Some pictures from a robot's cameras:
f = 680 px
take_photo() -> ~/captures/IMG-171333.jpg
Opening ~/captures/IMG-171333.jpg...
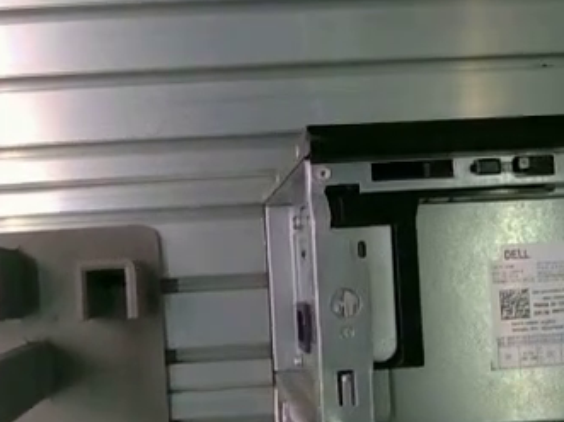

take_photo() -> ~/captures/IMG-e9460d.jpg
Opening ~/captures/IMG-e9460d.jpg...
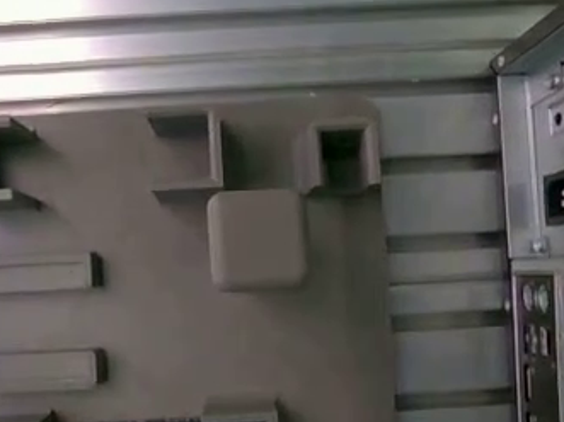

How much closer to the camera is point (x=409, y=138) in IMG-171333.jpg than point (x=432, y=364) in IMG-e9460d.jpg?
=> 12.1 centimetres
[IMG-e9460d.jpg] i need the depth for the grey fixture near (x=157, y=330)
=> Roughly 32.5 centimetres
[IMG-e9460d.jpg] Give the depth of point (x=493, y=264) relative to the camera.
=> Roughly 34.9 centimetres
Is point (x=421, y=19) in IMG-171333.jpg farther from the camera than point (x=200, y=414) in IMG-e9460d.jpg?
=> Yes
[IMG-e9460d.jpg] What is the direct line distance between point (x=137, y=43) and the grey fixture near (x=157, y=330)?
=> Roughly 14.6 centimetres
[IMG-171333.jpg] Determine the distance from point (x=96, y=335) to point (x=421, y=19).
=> Roughly 25.9 centimetres
